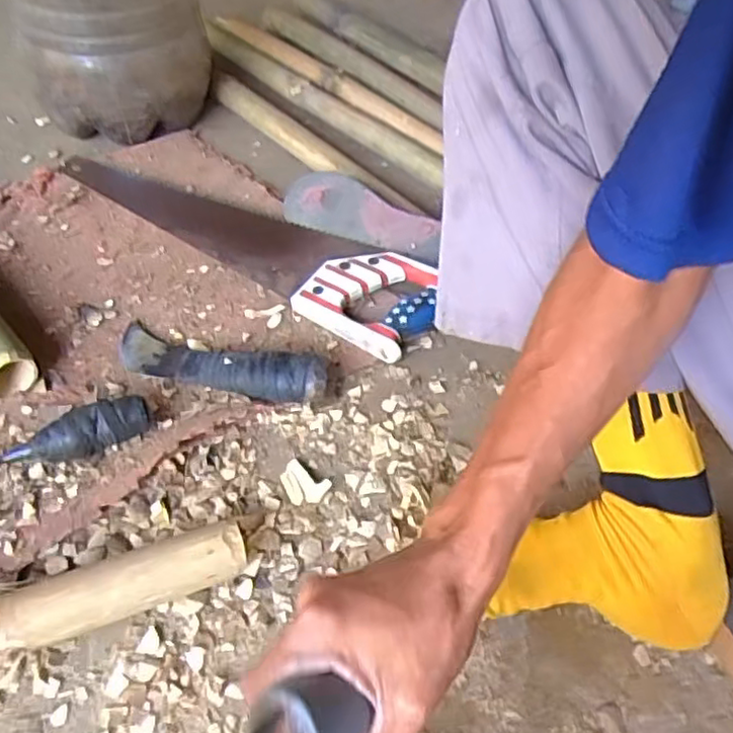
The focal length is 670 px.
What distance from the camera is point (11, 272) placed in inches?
26.05

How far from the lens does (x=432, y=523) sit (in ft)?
1.143

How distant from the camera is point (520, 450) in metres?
0.337

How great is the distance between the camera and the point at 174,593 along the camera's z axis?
1.484 ft

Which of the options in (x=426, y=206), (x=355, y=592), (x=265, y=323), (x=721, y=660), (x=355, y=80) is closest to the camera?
(x=355, y=592)

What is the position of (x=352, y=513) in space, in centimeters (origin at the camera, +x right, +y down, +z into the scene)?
(-1.1, 11.4, 53.2)

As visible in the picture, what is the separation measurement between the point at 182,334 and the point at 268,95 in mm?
496

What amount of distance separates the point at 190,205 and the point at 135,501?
378 mm

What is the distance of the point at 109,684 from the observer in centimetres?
43.3

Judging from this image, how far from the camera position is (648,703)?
46.4 centimetres

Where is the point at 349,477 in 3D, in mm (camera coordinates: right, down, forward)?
(-14, 89, 552)

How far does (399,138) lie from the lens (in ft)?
2.769

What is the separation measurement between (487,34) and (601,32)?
0.066 m

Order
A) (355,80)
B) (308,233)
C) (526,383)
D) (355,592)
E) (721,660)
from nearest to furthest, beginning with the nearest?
(355,592) < (526,383) < (721,660) < (308,233) < (355,80)

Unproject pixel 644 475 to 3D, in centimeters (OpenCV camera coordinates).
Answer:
(18.0, 7.0, 45.1)

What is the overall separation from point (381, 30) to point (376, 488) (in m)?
0.859

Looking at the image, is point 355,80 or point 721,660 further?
point 355,80

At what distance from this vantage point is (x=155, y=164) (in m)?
0.823

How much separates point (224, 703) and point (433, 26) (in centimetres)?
111.9

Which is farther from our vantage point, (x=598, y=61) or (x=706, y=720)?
(x=706, y=720)

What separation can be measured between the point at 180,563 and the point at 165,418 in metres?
0.160

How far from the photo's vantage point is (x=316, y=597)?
1.044ft

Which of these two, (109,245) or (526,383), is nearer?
(526,383)
